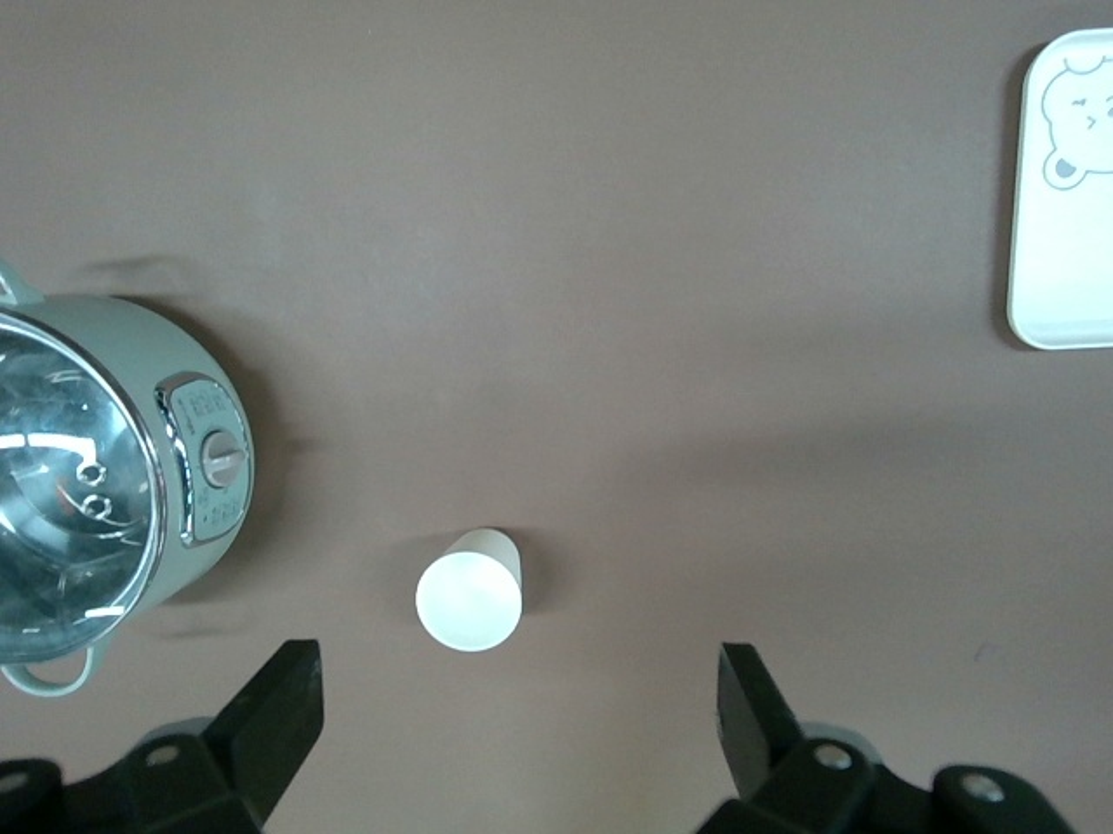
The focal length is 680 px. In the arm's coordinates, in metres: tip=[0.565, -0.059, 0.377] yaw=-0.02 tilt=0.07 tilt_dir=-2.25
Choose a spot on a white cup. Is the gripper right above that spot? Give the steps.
White cup: pixel (470, 591)
Spot straight below the gripper: (571, 431)
Error right in the picture ≈ -0.072 m
Error up in the picture ≈ -0.103 m
Picture right, in the arm's axes = (cos(yaw), sin(yaw)) = (cos(-0.02), sin(-0.02)) = (1.000, -0.020)
Picture up, in the arm's axes = (-sin(yaw), cos(yaw)) = (0.020, 1.000)
Move = error right · picture right + error up · picture up = -0.072 · (1.000, -0.020) + (-0.103) · (0.020, 1.000) = (-0.074, -0.102) m
Target = tip + move = (0.565, -0.059) + (-0.074, -0.102) = (0.491, -0.161) m
Distance to move = √((-0.074)² + (-0.102)²) = 0.126 m
Lined up (within 0.02 m)? 0.126 ≥ 0.02, so no
